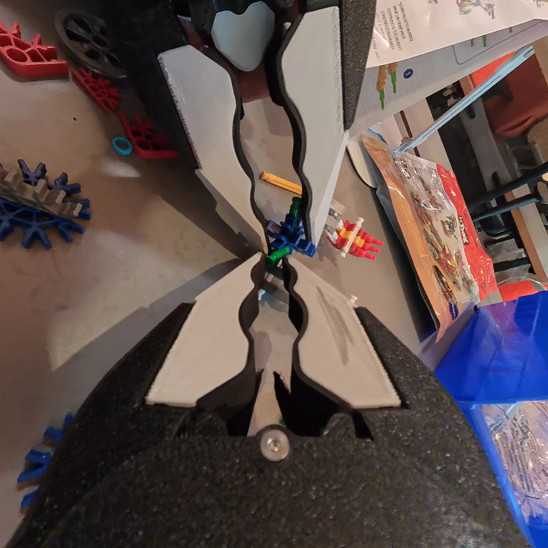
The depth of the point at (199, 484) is 44 millimetres.
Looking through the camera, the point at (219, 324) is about 86 millimetres away.
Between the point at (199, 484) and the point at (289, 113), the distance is 135 millimetres.
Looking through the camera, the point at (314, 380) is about 68 millimetres away.
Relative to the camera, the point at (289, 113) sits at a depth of 118 millimetres.
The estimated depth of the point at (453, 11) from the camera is 159 millimetres.
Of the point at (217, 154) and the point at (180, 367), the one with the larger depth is the point at (217, 154).
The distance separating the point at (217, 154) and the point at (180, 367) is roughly 92 millimetres.
